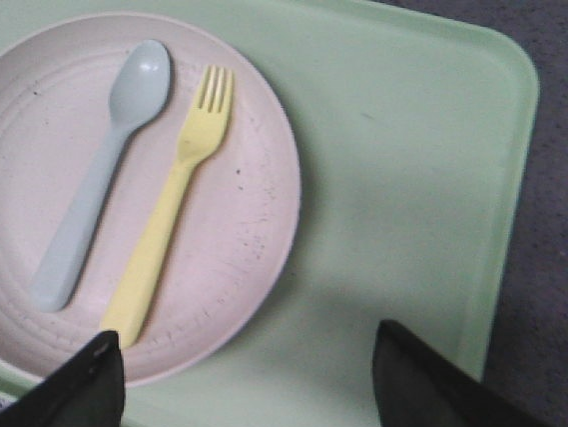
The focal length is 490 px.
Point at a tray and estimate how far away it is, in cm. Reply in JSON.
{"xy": [409, 105], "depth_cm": 27.7}
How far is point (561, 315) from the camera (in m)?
0.250
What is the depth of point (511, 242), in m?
0.260
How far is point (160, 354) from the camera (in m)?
0.241
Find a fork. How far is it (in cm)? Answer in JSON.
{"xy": [203, 130], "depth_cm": 27.5}
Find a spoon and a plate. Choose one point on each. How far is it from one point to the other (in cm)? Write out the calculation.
Spoon: pixel (141, 85), depth ≈ 27.8 cm
Plate: pixel (19, 139), depth ≈ 28.4 cm
Difference in the image plane ≈ 7.7 cm
Depth difference = 28.4 − 27.8 = 0.6 cm
Distance = √(difference in the image plane² + depth difference²) = √(7.7² + 0.6²) = 7.7 cm
